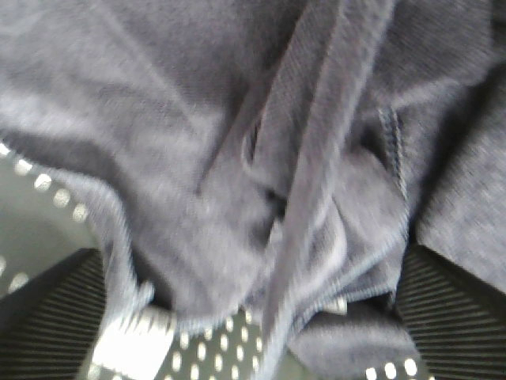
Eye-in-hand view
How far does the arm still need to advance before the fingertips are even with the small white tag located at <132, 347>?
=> 0.017 m
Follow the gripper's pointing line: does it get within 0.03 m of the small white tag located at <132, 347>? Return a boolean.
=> false
